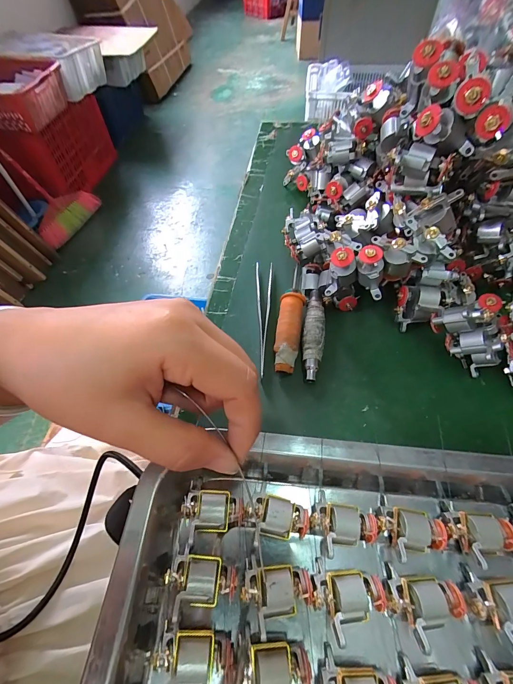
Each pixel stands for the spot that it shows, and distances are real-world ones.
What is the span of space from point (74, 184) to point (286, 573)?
79.60 inches

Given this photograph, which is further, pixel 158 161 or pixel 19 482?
pixel 158 161

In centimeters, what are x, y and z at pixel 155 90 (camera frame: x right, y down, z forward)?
(-70.4, -176.1, 223.8)

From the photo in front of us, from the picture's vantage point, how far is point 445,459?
0.579 ft

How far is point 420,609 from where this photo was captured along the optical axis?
144 millimetres

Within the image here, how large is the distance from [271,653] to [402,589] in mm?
66

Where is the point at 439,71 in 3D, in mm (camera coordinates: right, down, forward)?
(90, -134, 158)

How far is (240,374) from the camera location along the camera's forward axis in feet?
0.429

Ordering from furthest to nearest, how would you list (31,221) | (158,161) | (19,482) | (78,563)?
1. (158,161)
2. (31,221)
3. (19,482)
4. (78,563)

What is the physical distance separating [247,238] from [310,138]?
0.395ft

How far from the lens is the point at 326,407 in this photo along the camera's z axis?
0.215m

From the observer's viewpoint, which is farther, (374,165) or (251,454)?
(374,165)

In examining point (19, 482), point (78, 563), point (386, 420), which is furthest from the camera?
point (19, 482)

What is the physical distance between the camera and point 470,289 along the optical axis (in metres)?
0.224

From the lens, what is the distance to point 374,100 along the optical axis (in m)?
0.230

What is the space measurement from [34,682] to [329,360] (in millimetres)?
326

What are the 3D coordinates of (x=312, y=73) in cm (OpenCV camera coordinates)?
(27.7, -131.9, 157.3)

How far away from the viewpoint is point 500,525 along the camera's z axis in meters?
0.166

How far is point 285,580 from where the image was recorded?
151mm

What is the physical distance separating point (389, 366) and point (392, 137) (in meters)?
0.147

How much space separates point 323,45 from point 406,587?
2.712 meters

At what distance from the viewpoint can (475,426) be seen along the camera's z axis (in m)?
0.209
